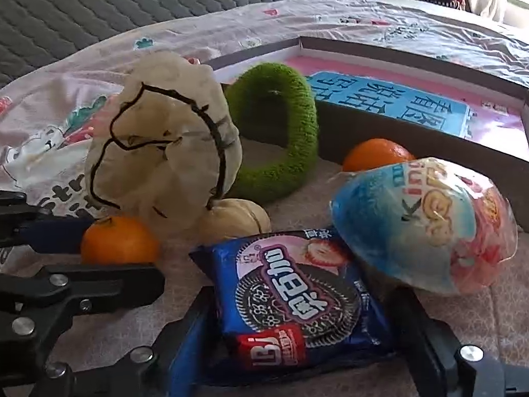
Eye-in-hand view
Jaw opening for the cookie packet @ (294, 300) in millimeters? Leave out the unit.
50
